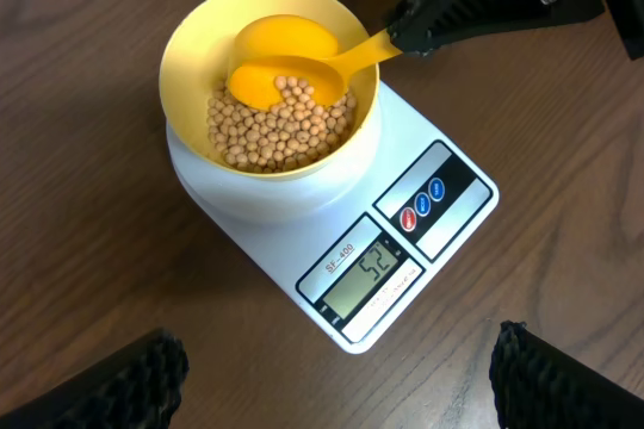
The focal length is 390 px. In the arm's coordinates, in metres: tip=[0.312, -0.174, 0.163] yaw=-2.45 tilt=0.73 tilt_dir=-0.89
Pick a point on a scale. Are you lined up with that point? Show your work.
Scale: pixel (338, 227)
Spot straight below the gripper: (337, 334)
Error right in the picture ≈ 0.000 m
Error up in the picture ≈ 0.067 m
Picture right, in the arm's axes = (cos(yaw), sin(yaw)) = (cos(-2.45), sin(-2.45)) = (-0.770, -0.638)
Picture up, in the arm's axes = (-sin(yaw), cos(yaw)) = (0.638, -0.770)
Move = error right * picture right + error up * picture up = 0.000 * (-0.770, -0.638) + 0.067 * (0.638, -0.770) = (0.043, -0.052) m
New position = tip + move = (0.312, -0.174) + (0.043, -0.052) = (0.355, -0.226) m
Distance to move = sqrt(0.043^2 + (-0.052)^2) = 0.067 m
Lined up (within 0.02 m)? 0.067 >= 0.02, so no
